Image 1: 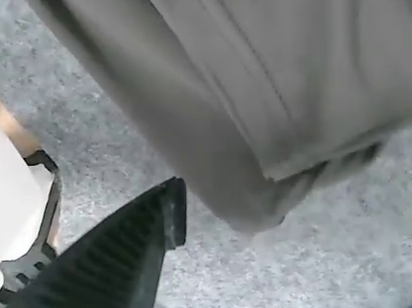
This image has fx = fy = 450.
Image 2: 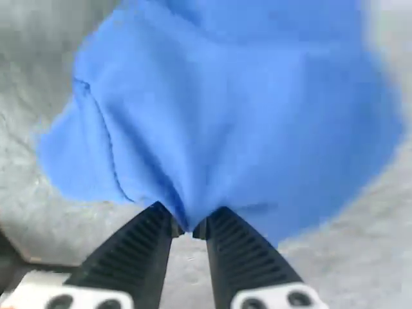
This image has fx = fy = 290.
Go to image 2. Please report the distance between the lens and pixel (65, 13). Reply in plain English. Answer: 17.3 centimeters.
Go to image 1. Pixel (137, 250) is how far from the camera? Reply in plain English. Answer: Close to 10.4 centimeters.
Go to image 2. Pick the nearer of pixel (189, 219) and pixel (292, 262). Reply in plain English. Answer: Pixel (189, 219), it seems.
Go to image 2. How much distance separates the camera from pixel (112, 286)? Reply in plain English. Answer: Roughly 8.0 centimeters from the viewpoint.
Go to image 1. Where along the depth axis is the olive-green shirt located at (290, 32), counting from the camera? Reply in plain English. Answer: 18.4 centimeters or so.
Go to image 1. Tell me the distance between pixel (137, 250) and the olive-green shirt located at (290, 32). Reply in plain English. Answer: Estimated: 12.0 centimeters.
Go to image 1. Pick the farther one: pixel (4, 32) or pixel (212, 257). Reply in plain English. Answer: Pixel (212, 257), by depth.
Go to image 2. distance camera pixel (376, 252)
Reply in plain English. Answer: It's about 26.2 centimeters away.
